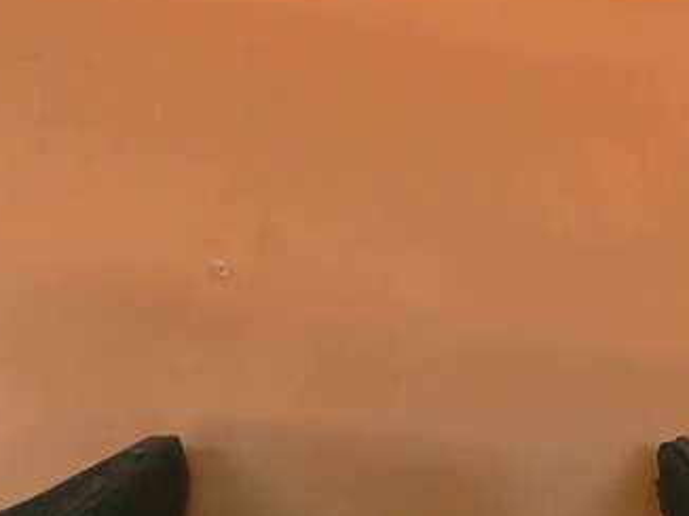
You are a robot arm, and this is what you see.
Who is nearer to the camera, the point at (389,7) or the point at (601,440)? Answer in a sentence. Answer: It's the point at (601,440).
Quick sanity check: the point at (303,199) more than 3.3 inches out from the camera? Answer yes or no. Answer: Yes
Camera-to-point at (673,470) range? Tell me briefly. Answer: 5.1 inches or so.
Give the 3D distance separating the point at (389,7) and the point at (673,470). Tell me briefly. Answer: 4.3 inches
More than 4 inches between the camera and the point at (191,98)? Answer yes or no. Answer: Yes
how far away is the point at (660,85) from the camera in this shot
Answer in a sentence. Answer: That's 6.7 inches.
